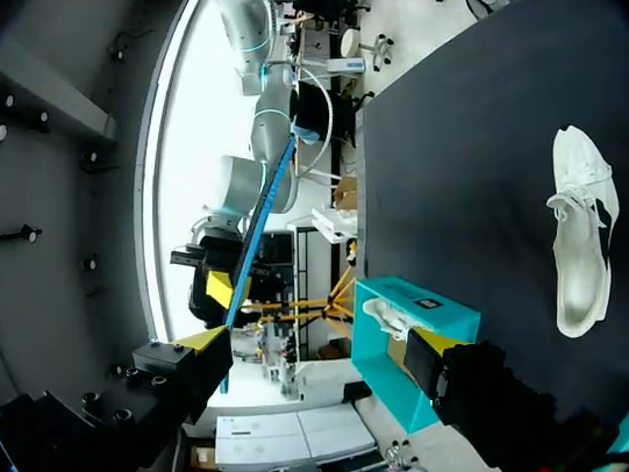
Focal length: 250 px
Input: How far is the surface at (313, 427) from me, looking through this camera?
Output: About 2423 millimeters.
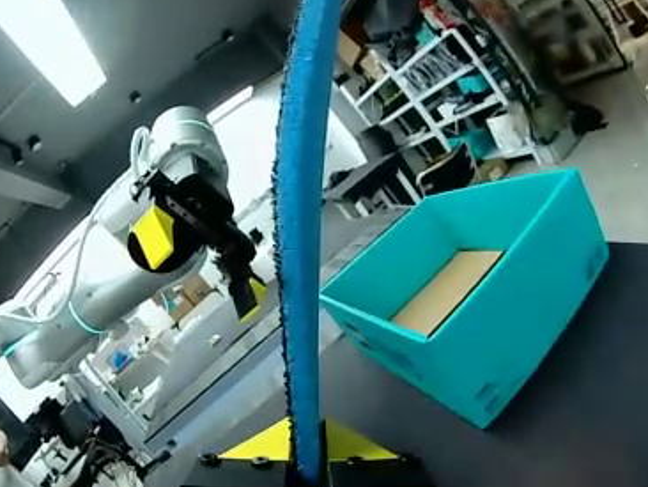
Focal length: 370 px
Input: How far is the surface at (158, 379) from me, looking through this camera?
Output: About 2580 millimeters.
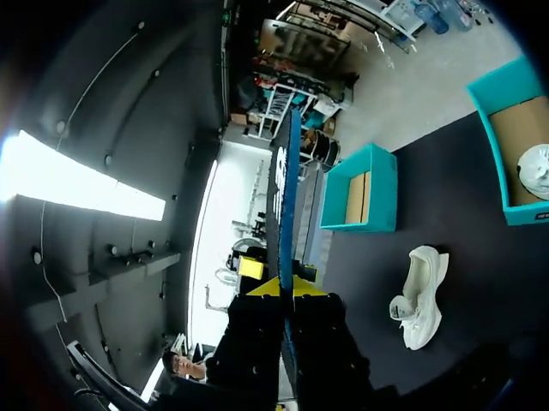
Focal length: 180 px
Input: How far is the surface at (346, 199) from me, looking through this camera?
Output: About 913 millimeters.
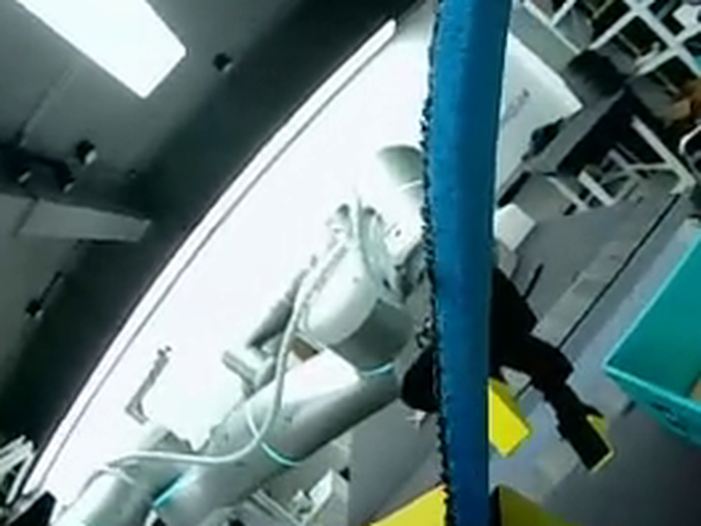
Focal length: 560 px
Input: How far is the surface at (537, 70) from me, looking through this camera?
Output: About 4754 millimeters.
